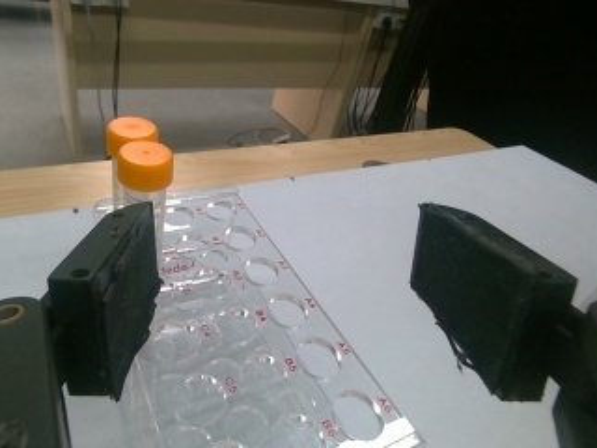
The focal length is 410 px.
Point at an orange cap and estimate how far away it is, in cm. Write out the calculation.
Pixel: (144, 155)
Opposite edges: (118, 166), (172, 166)
Apparent span = 172 − 118 = 54 px
True span ≈ 2.0 cm
Distance = focal length × true span / apparent span = 410 × 2.0 / 54 = 15.2 cm
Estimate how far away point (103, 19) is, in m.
1.262
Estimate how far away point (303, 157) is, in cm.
48.3
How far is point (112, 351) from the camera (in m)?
0.072
